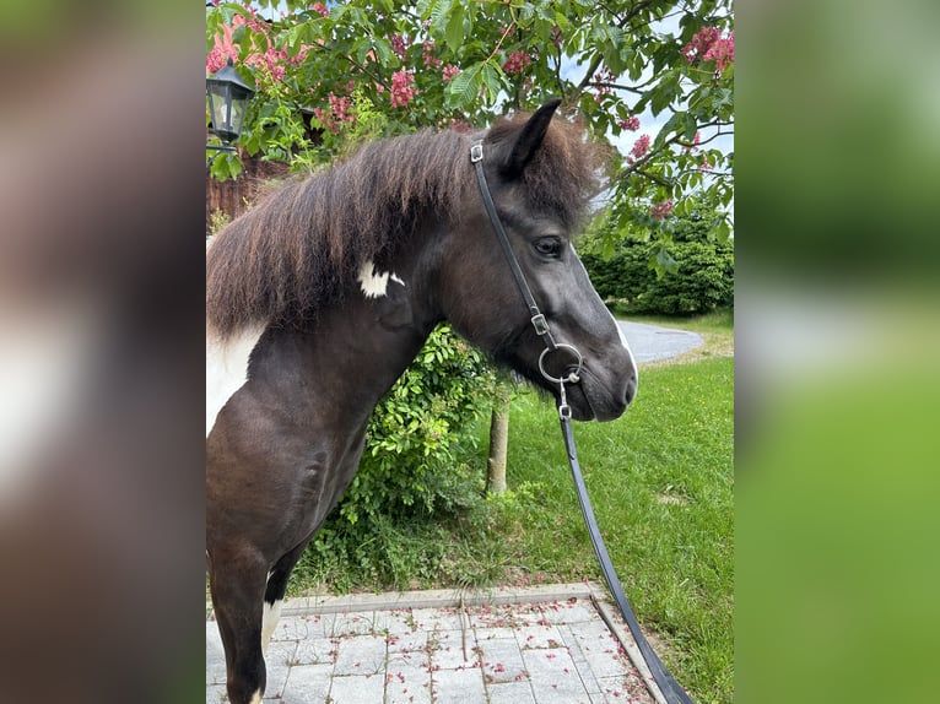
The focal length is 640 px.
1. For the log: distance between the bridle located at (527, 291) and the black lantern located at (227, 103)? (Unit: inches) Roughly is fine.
roughly 61 inches
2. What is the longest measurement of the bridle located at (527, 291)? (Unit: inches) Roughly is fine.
It comes to about 19 inches.
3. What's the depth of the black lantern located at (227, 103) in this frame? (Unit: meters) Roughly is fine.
Roughly 2.13 meters from the viewpoint.
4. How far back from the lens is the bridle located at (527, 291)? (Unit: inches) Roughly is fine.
Close to 43 inches.
